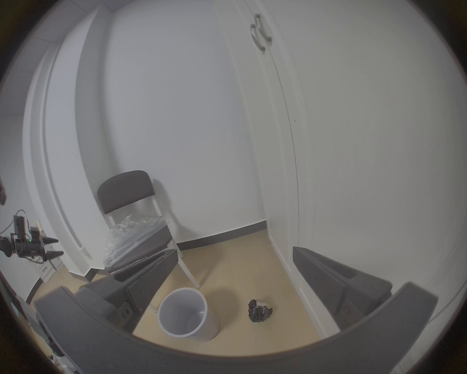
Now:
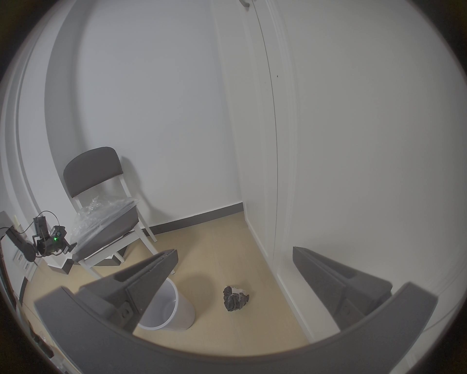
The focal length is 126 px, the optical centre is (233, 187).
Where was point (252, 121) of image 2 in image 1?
[273, 152]
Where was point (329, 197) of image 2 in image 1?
[338, 219]
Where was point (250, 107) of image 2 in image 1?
[271, 140]
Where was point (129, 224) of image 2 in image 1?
[163, 241]
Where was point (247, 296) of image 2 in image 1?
[271, 309]
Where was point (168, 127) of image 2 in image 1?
[195, 153]
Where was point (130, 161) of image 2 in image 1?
[161, 183]
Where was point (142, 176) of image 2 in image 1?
[172, 197]
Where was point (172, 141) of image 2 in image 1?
[199, 165]
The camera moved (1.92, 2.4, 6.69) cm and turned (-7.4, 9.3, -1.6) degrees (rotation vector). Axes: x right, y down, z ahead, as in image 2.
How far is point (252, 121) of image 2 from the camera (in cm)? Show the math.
Same point in image 1: (273, 152)
Lens distortion: too large to triangulate
Depth ≈ 34.0 cm
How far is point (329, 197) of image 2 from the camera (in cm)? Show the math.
Same point in image 1: (338, 219)
Lens distortion: too large to triangulate
Depth ≈ 15.9 cm
